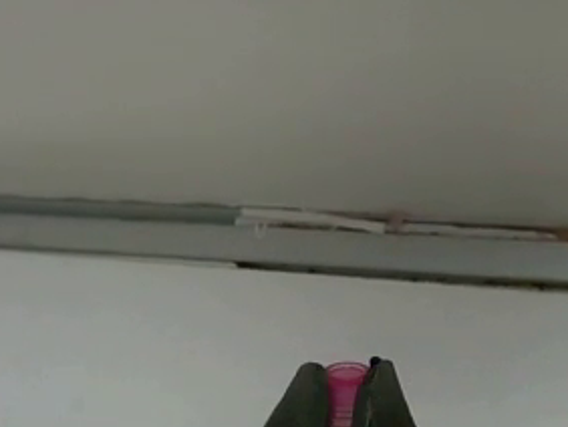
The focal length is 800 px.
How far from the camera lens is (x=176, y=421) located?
375 mm

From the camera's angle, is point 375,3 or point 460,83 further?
point 460,83

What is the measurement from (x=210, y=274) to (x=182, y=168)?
5.6 cm

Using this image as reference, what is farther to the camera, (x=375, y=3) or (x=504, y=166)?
(x=504, y=166)

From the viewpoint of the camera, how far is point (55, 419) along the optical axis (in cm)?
39.6

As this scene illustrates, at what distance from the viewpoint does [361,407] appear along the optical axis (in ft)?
0.372

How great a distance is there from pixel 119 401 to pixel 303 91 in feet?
0.574

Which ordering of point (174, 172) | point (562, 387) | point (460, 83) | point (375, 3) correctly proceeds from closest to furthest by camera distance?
point (375, 3), point (460, 83), point (562, 387), point (174, 172)

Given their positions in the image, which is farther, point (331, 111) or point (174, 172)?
point (174, 172)

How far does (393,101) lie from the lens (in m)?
0.324

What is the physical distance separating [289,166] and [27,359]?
0.169 metres

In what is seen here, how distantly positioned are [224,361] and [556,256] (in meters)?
0.165

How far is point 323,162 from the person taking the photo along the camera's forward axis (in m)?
0.377

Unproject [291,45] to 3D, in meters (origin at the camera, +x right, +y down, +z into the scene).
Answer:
(0.003, -0.063, 0.309)

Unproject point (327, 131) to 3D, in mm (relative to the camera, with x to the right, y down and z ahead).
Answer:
(20, -35, 354)

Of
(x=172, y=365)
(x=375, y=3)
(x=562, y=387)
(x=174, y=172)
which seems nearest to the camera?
(x=375, y=3)

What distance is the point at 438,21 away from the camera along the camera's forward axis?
10.96 inches

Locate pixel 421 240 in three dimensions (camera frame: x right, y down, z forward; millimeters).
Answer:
(68, 13, 388)

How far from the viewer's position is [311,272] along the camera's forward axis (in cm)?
40.1

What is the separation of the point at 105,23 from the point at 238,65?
0.053 m

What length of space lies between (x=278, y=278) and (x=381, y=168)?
77 millimetres

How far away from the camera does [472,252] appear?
14.79 inches

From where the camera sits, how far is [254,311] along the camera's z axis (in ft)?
1.288
